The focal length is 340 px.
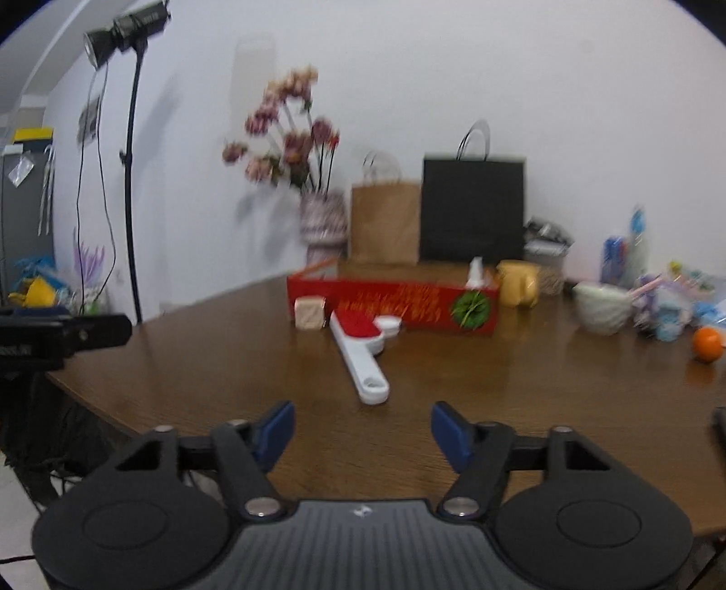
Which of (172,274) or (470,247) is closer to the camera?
(470,247)

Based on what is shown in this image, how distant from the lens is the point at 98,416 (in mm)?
263

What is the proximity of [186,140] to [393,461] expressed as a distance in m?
1.402

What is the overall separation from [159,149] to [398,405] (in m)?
1.513

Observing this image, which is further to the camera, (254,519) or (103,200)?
(103,200)

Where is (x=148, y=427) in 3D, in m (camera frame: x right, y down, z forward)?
(-0.196, 0.115, 0.244)

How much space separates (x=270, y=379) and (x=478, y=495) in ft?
1.041

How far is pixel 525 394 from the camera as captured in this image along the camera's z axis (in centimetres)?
30.2

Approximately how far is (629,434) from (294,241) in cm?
101.1

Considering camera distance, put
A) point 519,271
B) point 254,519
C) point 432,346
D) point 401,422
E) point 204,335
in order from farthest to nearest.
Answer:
point 519,271 > point 204,335 > point 432,346 > point 401,422 > point 254,519

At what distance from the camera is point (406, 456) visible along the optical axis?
0.740ft

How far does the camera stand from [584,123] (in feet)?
2.240

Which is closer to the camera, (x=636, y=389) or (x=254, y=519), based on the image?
(x=254, y=519)

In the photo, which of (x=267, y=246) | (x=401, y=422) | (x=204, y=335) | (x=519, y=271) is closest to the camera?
(x=401, y=422)

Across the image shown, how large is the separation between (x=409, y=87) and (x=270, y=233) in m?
0.638

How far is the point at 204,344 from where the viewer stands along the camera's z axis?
0.446 m

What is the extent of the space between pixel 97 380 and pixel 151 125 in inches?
55.76

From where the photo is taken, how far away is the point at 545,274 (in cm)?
72.8

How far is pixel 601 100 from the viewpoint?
2.107 ft

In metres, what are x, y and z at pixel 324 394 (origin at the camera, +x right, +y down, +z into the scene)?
(-0.037, 0.096, 0.317)

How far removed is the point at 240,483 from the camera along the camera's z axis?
59mm

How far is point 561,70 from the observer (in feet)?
2.178

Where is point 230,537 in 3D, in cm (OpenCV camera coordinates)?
(-2.3, 4.0, 4.3)
